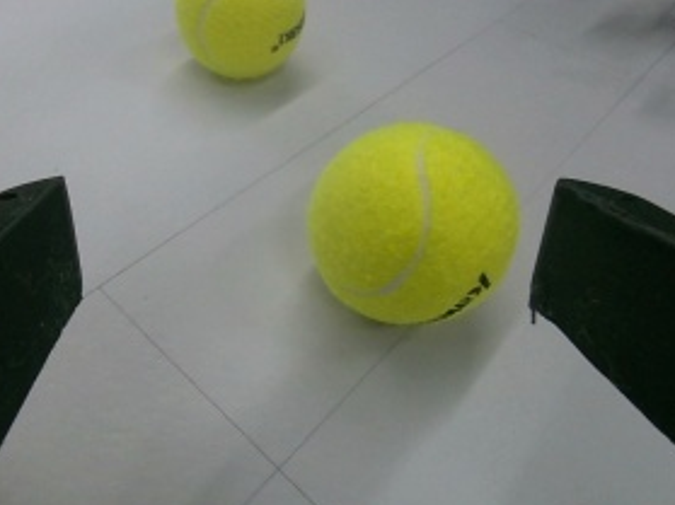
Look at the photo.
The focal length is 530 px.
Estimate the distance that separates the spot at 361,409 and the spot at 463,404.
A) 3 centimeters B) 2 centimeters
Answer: A)
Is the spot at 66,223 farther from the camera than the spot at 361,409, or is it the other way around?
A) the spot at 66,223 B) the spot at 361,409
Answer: B)
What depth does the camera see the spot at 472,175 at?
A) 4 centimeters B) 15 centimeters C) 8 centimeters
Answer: B)
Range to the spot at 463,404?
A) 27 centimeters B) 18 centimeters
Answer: B)
